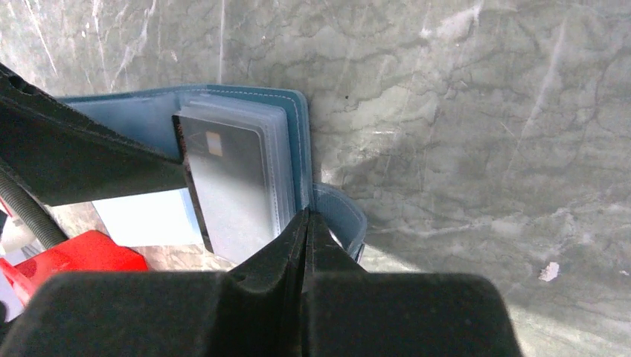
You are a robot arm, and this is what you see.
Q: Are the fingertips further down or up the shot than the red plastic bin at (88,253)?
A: Up.
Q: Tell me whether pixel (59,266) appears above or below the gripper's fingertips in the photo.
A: Below.
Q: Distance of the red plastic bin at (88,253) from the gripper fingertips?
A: About 28.4 cm.
